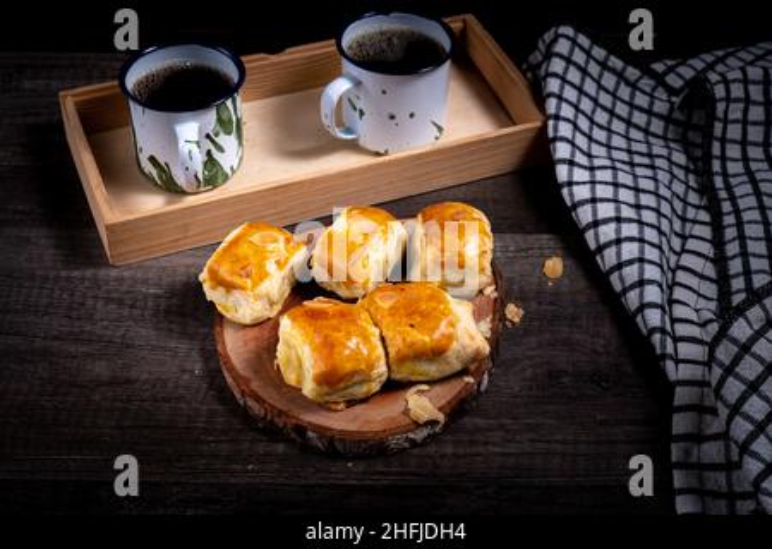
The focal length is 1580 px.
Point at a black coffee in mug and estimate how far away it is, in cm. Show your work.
Pixel: (182, 86)
Edge pixels: (132, 90), (232, 84)
Size in the image = sqrt((232 - 132)**2 + (90 - 84)**2) = 100 px
True size ~ 6.7 cm
Depth = focal length * true size / size in the image = 1580 * 6.7 / 100 = 105.9 cm
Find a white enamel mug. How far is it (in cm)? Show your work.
Pixel: (187, 131)
Edge pixels: (177, 45), (194, 191)
Size in the image = sqrt((194 - 177)**2 + (191 - 45)**2) = 147 px
True size ~ 9.8 cm
Depth = focal length * true size / size in the image = 1580 * 9.8 / 147 = 105.3 cm
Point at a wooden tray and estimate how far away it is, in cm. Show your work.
Pixel: (301, 150)
Edge pixels: (84, 187), (537, 108)
Size in the image = sqrt((537 - 84)**2 + (187 - 108)**2) = 460 px
True size ~ 32.4 cm
Depth = focal length * true size / size in the image = 1580 * 32.4 / 460 = 111.3 cm
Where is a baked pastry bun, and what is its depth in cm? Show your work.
Pixel: (424, 330)
Edge pixels: (367, 295), (476, 361)
Size in the image = sqrt((476 - 367)**2 + (361 - 295)**2) = 127 px
True size ~ 7.6 cm
Depth = focal length * true size / size in the image = 1580 * 7.6 / 127 = 94.6 cm
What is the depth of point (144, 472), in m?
0.96
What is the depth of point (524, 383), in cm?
100.8
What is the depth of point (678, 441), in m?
0.97
